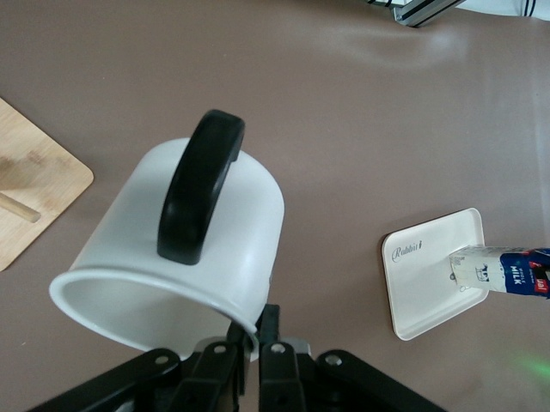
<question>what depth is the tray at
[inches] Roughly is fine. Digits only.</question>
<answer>27</answer>
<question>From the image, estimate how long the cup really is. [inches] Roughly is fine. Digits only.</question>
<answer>5</answer>
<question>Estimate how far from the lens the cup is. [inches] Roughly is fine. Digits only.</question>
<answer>5</answer>
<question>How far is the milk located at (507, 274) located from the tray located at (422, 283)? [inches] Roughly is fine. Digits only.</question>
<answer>6</answer>
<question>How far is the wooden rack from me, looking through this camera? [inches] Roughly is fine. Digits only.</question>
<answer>16</answer>
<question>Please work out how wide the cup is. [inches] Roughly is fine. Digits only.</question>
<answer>3</answer>
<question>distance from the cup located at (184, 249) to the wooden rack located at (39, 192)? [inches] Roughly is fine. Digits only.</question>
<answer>15</answer>
